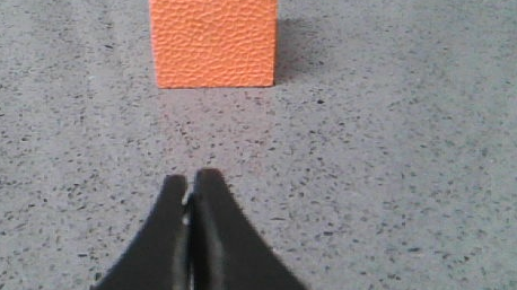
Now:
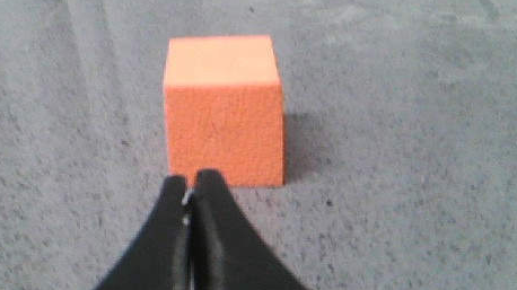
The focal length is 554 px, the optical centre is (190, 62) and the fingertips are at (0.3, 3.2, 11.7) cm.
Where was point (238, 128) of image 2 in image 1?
[228, 23]
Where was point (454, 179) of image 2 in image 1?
[451, 79]
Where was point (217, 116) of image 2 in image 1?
[205, 12]
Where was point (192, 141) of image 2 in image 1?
[178, 37]
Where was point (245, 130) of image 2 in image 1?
[235, 26]
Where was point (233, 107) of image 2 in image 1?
[222, 2]
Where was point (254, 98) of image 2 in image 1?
out of view
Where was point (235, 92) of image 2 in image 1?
out of view
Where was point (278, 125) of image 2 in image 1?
[270, 21]
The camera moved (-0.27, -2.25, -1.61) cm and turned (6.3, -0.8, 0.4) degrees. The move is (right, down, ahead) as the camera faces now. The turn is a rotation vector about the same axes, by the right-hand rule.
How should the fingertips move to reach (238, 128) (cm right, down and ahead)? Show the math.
Match in image 1: (228, 23)
Lens distortion: small
Without the rotation = (228, 23) rotated by (-6.3, 0.8, -0.4) degrees = (236, 84)
Disparity in y = 84 - 128 = -44 px
Pixels from centre = 84 - 62 = 22 px
Depth = (focal length * move down - pixels from centre * move ahead) / disparity = (554 * (-2.25) - 22 * (-1.61)) / (-44) = (-1246.5 - (-35.42)) / (-44) = -1211.08 / (-44) = 27.5 cm
Right of the camera = (x - centre x) * depth / focal length = (238 - 190) * 27.5 / 554 = 2.4 cm
Down from the camera = (y - centre y) * depth / focal length = (128 - 62) * 27.5 / 554 = 3.3 cm
Offset = (right, down, depth) - fingertips = (2.4, 3.3, 27.5) - (0.3, 3.2, 11.7) = (2.1, 0.1, 15.8) cm
If I closed now, would that point be between the fingertips? no
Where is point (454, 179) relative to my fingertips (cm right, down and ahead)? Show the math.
Match in image 1: (451, 79)
Lens distortion: small
Without the rotation = (451, 79) rotated by (-6.3, 0.8, -0.4) degrees = (463, 139)
Disparity in y = 139 - 179 = -40 px
Pixels from centre = 139 - 62 = 77 px
Depth = (focal length * move down - pixels from centre * move ahead) / disparity = (554 * (-2.25) - 77 * (-1.61)) / (-40) = (-1246.5 - (-123.97)) / (-40) = -1122.53 / (-40) = 28.1 cm
Right of the camera = (x - centre x) * depth / focal length = (454 - 190) * 28.1 / 554 = 13.4 cm
Down from the camera = (y - centre y) * depth / focal length = (179 - 62) * 28.1 / 554 = 5.9 cm
Offset = (right, down, depth) - fingertips = (13.4, 5.9, 28.1) - (0.3, 3.2, 11.7) = (13.1, 2.7, 16.4) cm
If I closed now, would that point be between the fingertips? no
